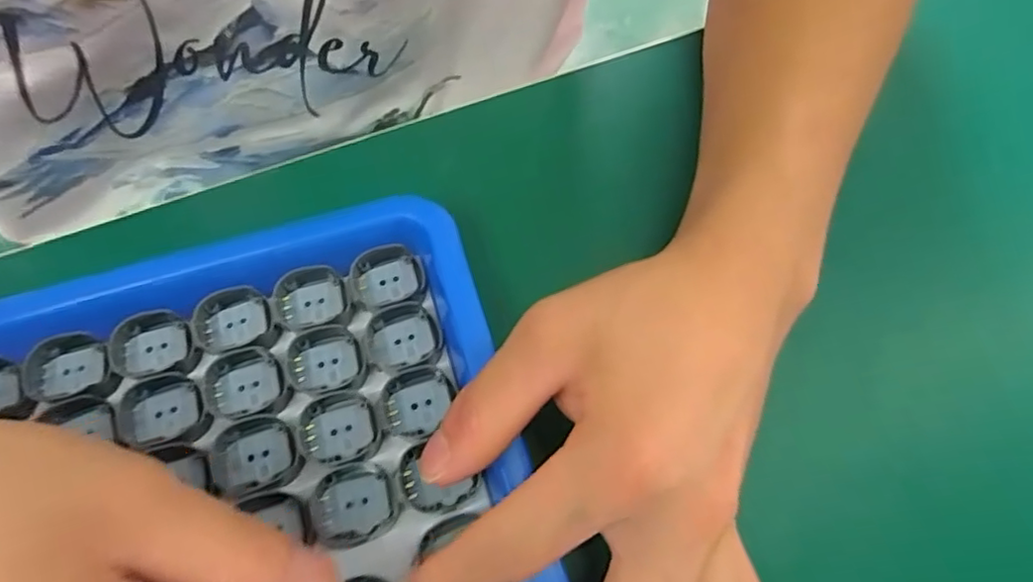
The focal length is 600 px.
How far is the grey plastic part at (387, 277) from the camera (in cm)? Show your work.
Endpoints: (351, 276), (424, 276)
Actual size ≈ 2.8 cm
Size in pixels = 424 - 351 = 73 px
Depth = focal length * actual size / size in pixels = 600 * 2.8 / 73 = 23.0 cm
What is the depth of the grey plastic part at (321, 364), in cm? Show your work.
Endpoints: (288, 361), (363, 361)
Actual size ≈ 2.8 cm
Size in pixels = 363 - 288 = 75 px
Depth = focal length * actual size / size in pixels = 600 * 2.8 / 75 = 22.4 cm
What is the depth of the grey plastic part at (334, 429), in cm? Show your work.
Endpoints: (299, 431), (378, 431)
Actual size ≈ 2.8 cm
Size in pixels = 378 - 299 = 79 px
Depth = focal length * actual size / size in pixels = 600 * 2.8 / 79 = 21.3 cm
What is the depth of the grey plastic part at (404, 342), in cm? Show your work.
Endpoints: (367, 338), (440, 338)
Actual size ≈ 2.8 cm
Size in pixels = 440 - 367 = 73 px
Depth = focal length * actual size / size in pixels = 600 * 2.8 / 73 = 23.0 cm
